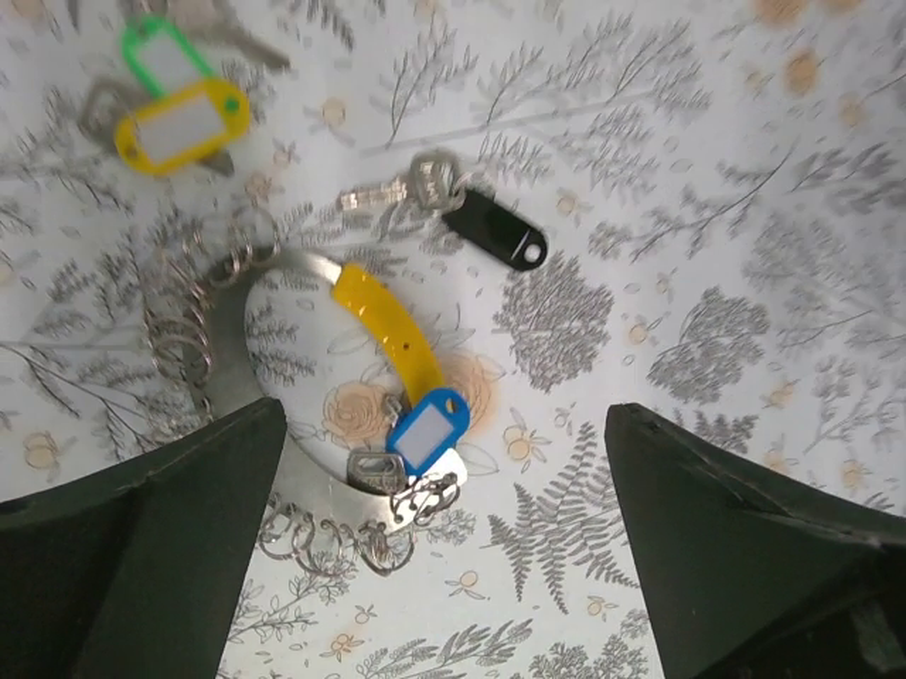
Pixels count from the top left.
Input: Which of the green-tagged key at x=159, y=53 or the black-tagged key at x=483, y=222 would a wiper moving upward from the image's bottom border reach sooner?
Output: the black-tagged key
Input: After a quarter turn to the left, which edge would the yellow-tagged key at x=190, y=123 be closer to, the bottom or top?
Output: bottom
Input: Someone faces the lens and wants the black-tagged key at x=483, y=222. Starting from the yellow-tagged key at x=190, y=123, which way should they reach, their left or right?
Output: left
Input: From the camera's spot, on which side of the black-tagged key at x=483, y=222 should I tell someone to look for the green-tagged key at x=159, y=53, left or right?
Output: left
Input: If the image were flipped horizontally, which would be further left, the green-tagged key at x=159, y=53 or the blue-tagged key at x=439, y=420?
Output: the blue-tagged key
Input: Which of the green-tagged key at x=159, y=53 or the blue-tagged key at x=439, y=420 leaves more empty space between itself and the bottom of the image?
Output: the green-tagged key
